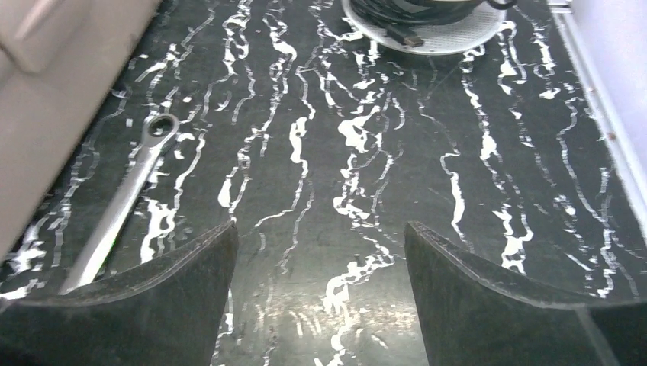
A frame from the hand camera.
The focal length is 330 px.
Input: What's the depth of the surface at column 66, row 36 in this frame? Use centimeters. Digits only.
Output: 26.3
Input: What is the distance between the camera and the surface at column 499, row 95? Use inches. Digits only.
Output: 13.3
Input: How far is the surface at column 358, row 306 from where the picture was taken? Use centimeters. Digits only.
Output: 24.1
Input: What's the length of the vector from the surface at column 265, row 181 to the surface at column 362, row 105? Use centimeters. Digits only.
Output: 12.4
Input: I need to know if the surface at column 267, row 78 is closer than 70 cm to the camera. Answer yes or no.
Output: yes
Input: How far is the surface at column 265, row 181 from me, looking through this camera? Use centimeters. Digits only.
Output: 29.2
